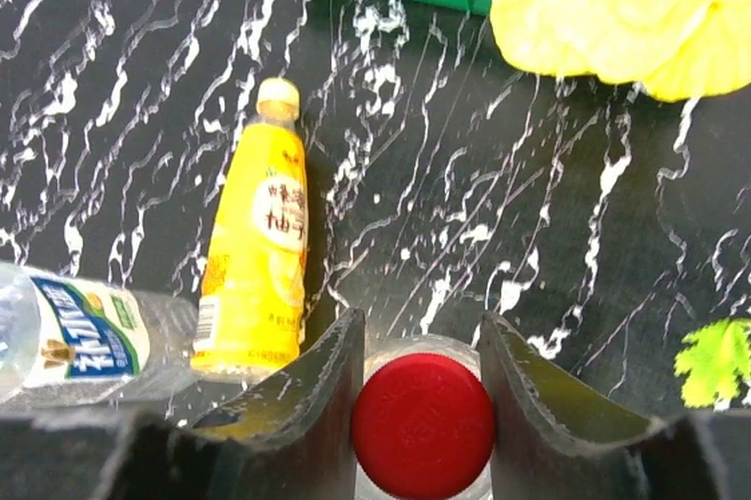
the depth move for the round red cap seen at 422,425 to reach the bottle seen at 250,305, relative to the camera, is farther
Which way the round red cap seen at 422,425 moves to reach the bottle, left or right in the image: left.
